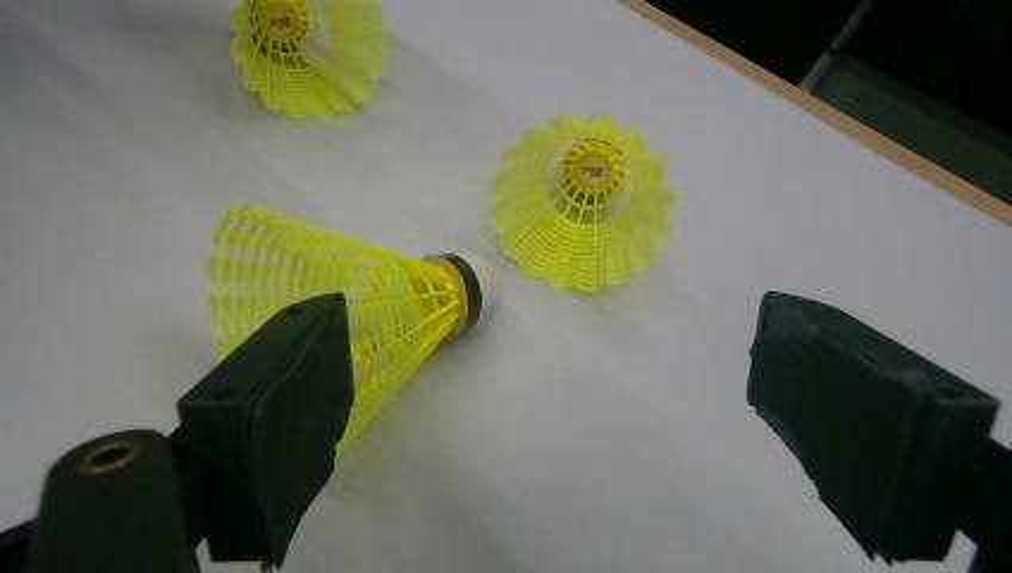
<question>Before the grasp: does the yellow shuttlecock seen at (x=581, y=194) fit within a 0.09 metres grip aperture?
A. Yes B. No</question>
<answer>A. Yes</answer>
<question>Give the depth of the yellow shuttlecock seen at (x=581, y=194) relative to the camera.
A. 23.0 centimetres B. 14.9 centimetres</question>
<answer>A. 23.0 centimetres</answer>
